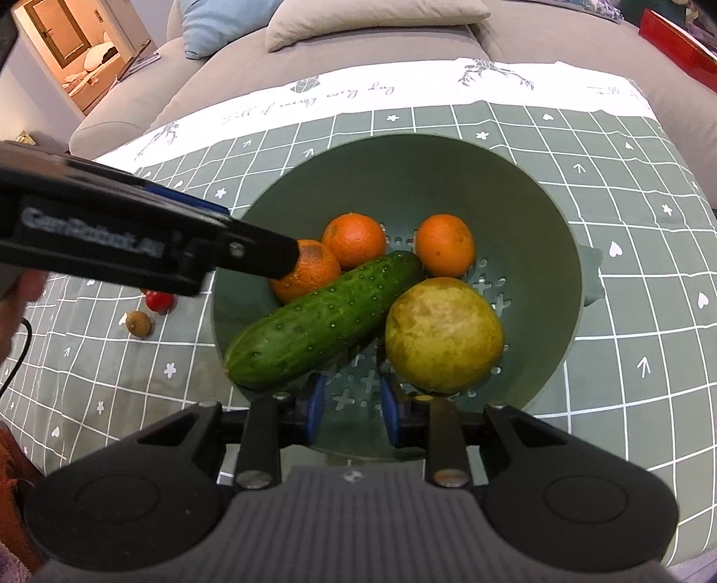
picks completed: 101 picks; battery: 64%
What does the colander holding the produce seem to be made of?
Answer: Plastic
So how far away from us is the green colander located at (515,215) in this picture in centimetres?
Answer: 18.7 cm.
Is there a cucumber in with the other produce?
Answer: Yes, there is
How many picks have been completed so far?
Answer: 101 picks
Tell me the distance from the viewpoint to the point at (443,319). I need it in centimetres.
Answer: 16.2 cm.
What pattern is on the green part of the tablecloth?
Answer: White grid lines with small hearts, arrows and flower-like shapes
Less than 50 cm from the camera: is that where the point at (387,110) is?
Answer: Yep.
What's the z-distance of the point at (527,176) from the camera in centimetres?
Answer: 16.7 cm.
